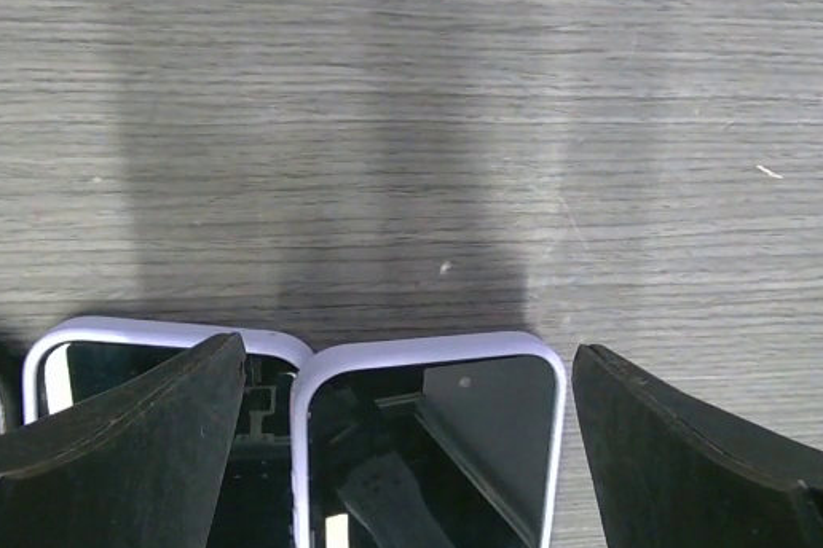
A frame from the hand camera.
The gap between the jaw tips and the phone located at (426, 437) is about 34 mm.
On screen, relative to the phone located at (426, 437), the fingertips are higher.
